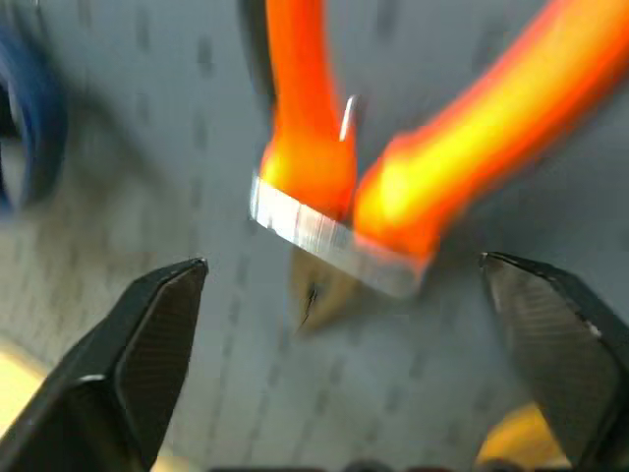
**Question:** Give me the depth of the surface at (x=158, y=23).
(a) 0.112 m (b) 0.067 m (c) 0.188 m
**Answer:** (a) 0.112 m

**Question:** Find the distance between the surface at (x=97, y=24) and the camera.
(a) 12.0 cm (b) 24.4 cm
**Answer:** (a) 12.0 cm

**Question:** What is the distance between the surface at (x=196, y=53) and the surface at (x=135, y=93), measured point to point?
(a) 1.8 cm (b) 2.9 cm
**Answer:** (b) 2.9 cm

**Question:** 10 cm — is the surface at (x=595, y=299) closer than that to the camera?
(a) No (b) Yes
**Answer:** (b) Yes

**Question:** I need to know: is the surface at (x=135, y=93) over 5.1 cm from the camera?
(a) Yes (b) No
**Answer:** (a) Yes

